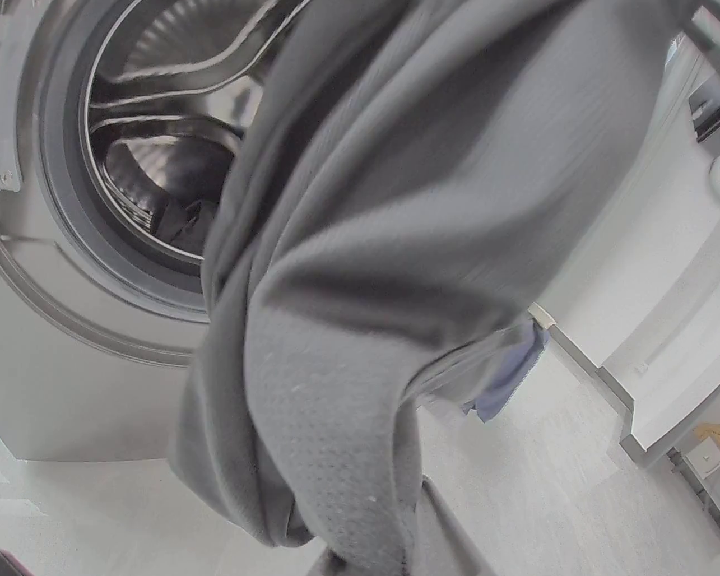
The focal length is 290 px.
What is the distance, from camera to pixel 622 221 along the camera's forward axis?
63.56 inches

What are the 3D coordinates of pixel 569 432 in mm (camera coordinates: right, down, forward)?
(902, 616, 967)

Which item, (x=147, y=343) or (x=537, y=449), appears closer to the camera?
(x=147, y=343)

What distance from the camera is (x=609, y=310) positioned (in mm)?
1693

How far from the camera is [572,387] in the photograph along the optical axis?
4.618ft

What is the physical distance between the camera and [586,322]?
5.958 ft

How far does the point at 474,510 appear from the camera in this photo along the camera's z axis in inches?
20.05

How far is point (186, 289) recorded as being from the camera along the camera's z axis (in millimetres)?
243

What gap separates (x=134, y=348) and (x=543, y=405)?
139.1 cm

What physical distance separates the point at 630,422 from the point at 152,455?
2235 mm

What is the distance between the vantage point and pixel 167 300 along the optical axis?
233mm

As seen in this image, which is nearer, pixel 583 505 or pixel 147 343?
pixel 147 343

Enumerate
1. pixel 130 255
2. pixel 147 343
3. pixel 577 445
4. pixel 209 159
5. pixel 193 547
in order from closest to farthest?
1. pixel 130 255
2. pixel 147 343
3. pixel 193 547
4. pixel 209 159
5. pixel 577 445

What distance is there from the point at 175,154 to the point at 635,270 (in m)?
2.52

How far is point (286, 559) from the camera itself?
1.042ft

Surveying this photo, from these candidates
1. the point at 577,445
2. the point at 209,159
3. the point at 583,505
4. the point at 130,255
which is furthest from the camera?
the point at 577,445

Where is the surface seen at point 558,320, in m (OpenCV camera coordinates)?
(1.557, 0.230, 1.964)

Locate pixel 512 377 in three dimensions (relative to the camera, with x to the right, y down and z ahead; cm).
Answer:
(33.8, 19.7, 57.3)

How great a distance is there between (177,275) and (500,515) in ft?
2.58

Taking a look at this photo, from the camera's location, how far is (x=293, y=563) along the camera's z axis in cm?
31.6

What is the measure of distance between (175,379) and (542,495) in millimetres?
939

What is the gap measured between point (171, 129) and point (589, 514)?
55.84 inches

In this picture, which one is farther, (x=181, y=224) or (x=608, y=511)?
(x=608, y=511)
